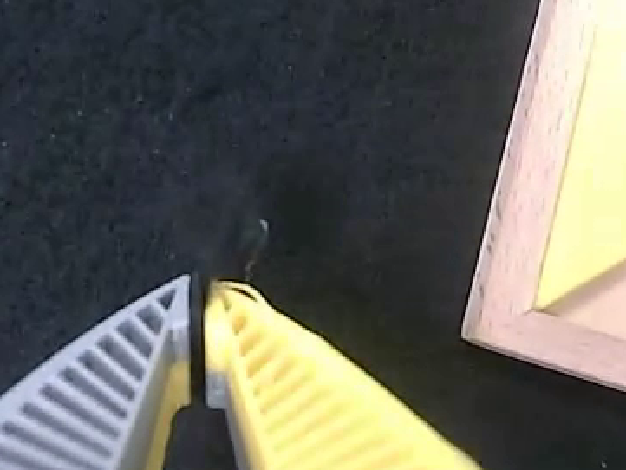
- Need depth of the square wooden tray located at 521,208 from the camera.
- I'd say 17 centimeters.
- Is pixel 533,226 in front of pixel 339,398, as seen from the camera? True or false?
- false
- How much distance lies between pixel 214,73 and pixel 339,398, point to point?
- About 8 centimeters.
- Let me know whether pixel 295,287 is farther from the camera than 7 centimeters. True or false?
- true
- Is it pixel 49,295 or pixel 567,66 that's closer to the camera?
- Pixel 49,295.
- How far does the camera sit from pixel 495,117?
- 17 centimeters from the camera.
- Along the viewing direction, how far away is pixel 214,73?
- Looks like 16 centimeters.
